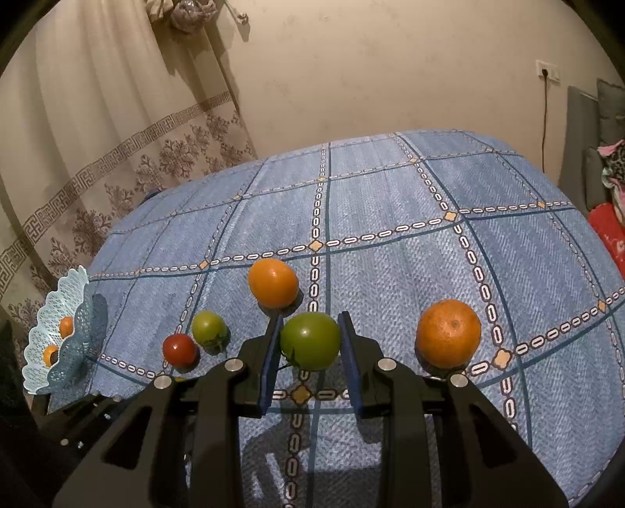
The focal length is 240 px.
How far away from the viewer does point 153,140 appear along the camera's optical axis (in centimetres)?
53.9

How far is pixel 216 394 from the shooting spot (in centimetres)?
6.1

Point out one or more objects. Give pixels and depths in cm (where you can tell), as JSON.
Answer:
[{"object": "pale blue lattice basket", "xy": [75, 285]}, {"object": "patterned curtain", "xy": [117, 156], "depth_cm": 45.7}, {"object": "green tomato", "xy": [311, 340], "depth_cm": 10.2}, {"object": "blue patterned tablecloth", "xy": [390, 203], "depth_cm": 23.1}, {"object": "socket", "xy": [547, 74]}, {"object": "orange", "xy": [448, 332], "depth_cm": 10.4}]

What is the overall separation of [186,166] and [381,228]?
69.9 centimetres

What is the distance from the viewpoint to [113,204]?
448 mm

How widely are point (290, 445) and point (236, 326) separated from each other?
0.103 m

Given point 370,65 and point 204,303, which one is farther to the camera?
point 370,65

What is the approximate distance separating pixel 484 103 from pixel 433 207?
3.339 feet

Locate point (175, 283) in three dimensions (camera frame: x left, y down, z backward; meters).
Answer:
(0.152, 0.029, -0.239)

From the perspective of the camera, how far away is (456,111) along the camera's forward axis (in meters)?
0.751

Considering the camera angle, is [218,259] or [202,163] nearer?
[218,259]

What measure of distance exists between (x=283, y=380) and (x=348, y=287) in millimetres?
83

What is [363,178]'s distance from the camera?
28.2 cm

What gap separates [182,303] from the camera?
21.5 cm

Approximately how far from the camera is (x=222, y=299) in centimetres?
20.6

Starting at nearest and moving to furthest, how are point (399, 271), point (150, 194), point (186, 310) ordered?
point (399, 271), point (186, 310), point (150, 194)

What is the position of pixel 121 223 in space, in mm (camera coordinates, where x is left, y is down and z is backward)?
(443, -81, -431)

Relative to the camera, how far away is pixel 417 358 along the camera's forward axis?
0.126m
